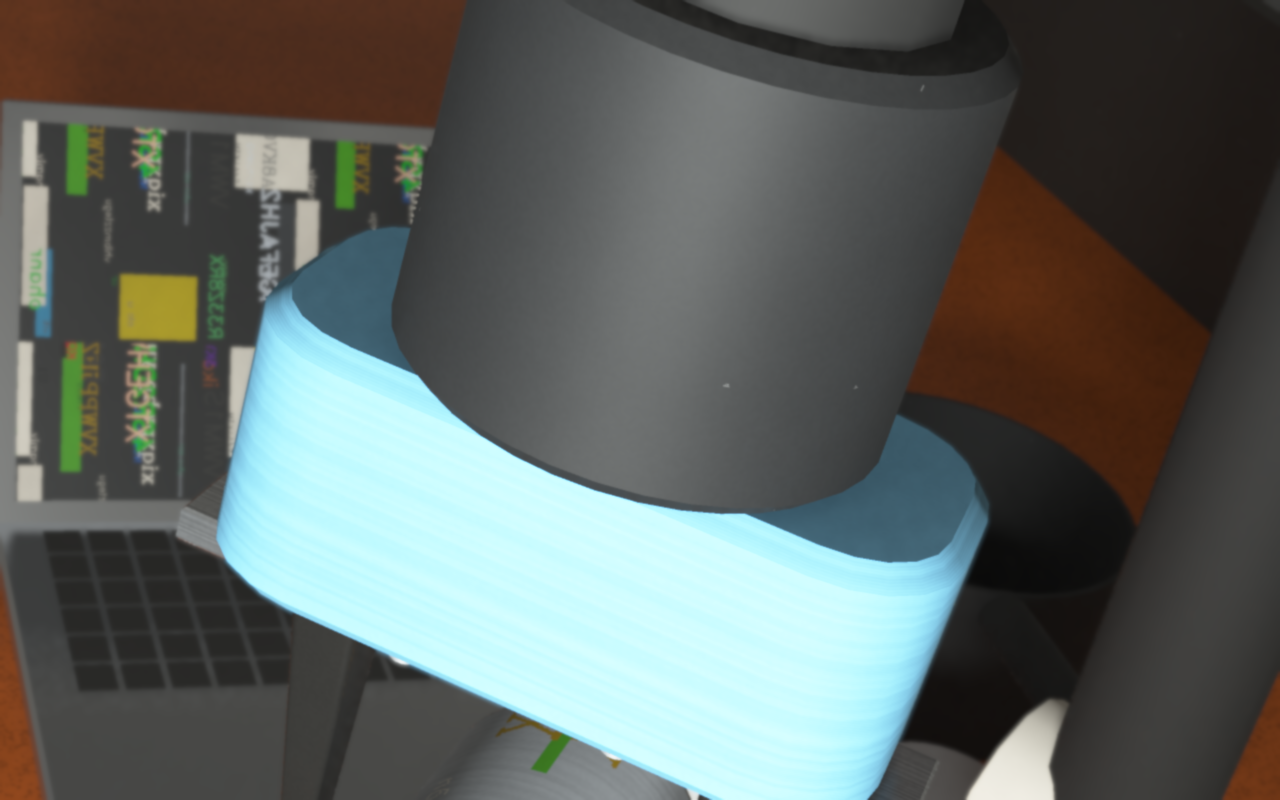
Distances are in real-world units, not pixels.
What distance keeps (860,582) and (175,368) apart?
2.550 feet

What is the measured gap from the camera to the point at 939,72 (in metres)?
0.280

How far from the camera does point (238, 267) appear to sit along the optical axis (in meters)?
1.049

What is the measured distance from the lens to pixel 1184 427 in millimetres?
632

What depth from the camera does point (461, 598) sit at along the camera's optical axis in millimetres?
319

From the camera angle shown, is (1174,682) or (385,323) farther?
(1174,682)

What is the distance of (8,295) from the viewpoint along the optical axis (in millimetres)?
1009

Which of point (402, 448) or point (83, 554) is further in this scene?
point (83, 554)

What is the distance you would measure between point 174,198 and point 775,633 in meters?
0.776

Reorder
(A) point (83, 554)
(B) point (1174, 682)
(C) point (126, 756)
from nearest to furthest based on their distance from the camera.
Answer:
(B) point (1174, 682) < (C) point (126, 756) < (A) point (83, 554)

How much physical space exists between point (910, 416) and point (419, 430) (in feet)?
2.773

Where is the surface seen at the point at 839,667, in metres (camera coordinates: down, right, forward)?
(0.036, 0.027, 0.306)

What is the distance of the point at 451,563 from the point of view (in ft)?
1.042

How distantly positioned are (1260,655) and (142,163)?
1.906 feet

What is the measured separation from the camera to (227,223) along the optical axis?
3.433 ft

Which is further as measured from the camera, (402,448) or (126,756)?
(126,756)

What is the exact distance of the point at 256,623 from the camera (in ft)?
3.248

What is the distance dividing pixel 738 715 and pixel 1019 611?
2.256 feet

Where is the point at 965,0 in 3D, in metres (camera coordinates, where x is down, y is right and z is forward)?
(-0.054, 0.044, 0.310)

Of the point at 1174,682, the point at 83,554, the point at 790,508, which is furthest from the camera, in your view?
the point at 83,554

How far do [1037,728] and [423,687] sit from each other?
1.135 feet

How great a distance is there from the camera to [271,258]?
105.5cm

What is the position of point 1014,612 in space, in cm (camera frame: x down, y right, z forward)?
(9.1, 16.0, 98.0)
